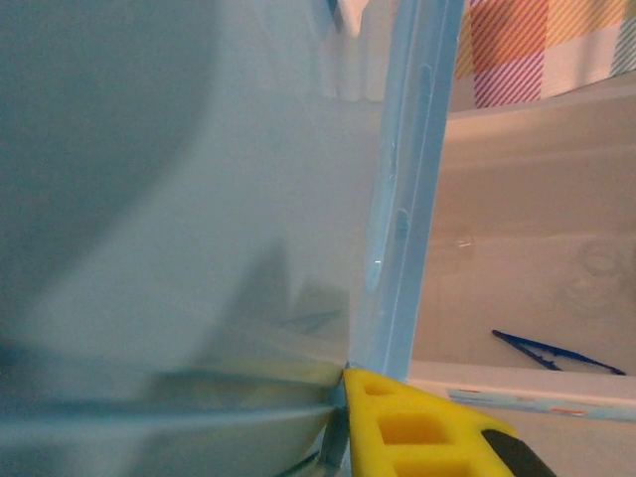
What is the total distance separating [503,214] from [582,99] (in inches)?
5.18

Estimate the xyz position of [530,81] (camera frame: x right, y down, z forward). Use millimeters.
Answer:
(293, -213, 520)

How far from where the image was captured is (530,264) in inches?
16.34

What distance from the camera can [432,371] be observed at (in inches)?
9.20

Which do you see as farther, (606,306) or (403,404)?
(606,306)

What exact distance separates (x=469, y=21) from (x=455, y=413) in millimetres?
508

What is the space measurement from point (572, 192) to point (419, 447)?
379 millimetres

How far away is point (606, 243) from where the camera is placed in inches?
15.51

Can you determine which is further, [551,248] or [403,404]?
[551,248]

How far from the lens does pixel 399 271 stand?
158 millimetres

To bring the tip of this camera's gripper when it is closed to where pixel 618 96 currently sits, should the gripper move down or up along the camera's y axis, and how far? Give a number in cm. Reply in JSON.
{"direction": "up", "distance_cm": 14.3}

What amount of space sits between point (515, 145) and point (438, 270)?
16.1cm

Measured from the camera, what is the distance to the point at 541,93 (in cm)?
53.4

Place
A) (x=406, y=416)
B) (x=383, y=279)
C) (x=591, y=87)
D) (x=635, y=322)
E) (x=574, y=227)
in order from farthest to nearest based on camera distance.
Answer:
(x=591, y=87) → (x=574, y=227) → (x=635, y=322) → (x=383, y=279) → (x=406, y=416)

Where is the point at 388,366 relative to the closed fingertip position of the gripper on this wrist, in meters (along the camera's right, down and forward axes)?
(0.028, 0.013, 0.055)

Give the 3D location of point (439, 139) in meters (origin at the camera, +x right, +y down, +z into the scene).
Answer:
(0.057, -0.045, 0.175)

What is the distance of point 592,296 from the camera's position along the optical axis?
1.243ft

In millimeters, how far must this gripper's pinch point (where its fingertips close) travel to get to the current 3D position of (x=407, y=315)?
72

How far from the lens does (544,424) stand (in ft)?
1.106

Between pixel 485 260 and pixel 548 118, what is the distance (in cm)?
16.9

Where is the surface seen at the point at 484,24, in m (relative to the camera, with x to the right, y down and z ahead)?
(0.204, -0.256, 0.458)

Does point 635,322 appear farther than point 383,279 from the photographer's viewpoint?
Yes

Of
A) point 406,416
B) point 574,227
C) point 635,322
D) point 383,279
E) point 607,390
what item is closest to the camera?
point 406,416

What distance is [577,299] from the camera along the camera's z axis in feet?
1.254

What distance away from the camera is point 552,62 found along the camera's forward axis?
0.500 metres

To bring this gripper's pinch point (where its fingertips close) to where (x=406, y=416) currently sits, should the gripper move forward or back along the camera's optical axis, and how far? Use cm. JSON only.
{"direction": "back", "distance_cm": 2.3}

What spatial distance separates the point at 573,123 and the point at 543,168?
46mm
